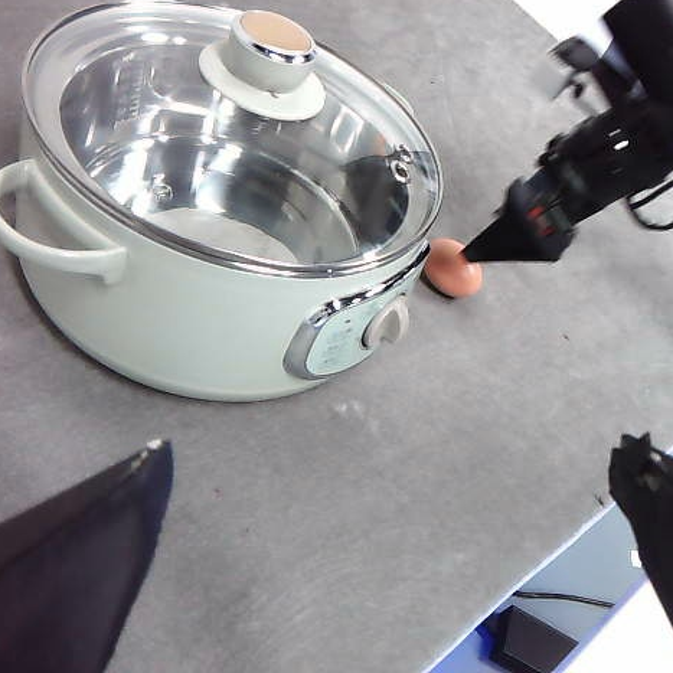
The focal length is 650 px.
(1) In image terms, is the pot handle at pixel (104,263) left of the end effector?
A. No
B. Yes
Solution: B
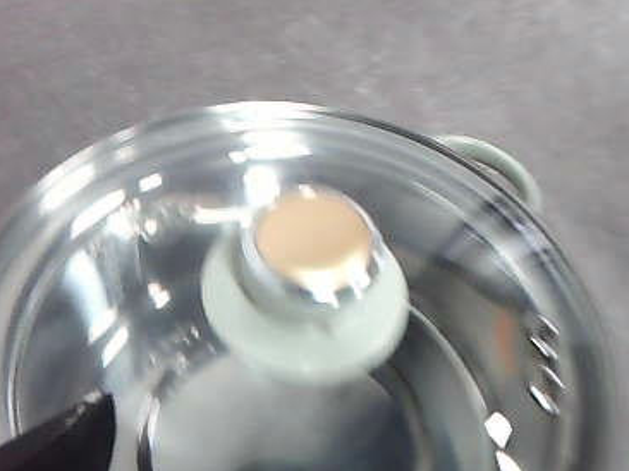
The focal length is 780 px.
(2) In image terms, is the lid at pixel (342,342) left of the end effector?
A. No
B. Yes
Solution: B
